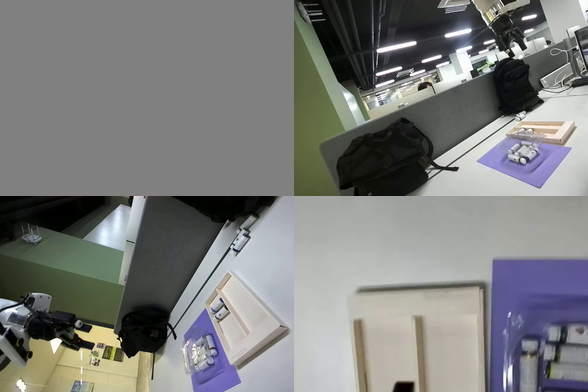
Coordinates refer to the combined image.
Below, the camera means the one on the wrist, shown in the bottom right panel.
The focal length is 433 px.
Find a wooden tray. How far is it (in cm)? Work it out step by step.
Pixel: (418, 302)
Edges: (356, 382), (486, 380)
Apparent span = √((486 - 356)² + (382 - 380)²) = 130 px
Real span ≈ 18.9 cm
Distance from the camera = focal length × real span / apparent span = 433 × 18.9 / 130 = 63.0 cm
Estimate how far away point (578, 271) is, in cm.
57.5
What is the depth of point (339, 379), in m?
0.644
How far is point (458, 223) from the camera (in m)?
0.582
